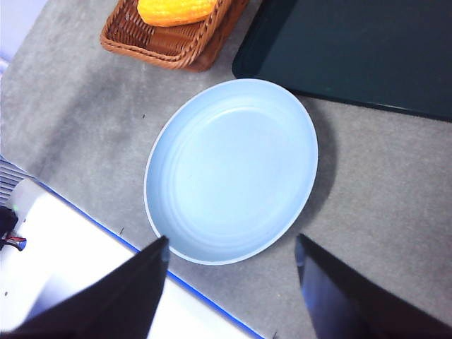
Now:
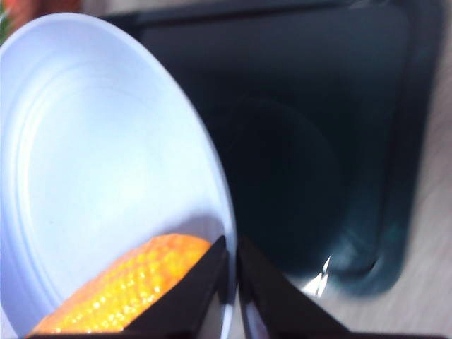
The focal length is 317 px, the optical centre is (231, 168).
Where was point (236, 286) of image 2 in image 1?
on the gripper
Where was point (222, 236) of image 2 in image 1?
on the gripper
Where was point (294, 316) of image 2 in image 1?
on the gripper
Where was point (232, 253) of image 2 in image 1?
on the gripper
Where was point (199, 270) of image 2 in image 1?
on the gripper
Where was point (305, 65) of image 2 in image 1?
out of view
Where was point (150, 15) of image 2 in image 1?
out of view
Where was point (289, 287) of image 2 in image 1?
on the gripper
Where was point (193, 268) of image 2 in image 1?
on the gripper
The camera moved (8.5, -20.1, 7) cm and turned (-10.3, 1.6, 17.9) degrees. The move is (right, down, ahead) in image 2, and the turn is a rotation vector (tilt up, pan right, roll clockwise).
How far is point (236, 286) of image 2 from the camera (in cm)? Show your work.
In image 1: it moves with the camera, so can't triangulate
Depth ~ 10.8 cm
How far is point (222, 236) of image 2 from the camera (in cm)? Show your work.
In image 1: it moves with the camera, so can't triangulate
Depth ~ 11.7 cm
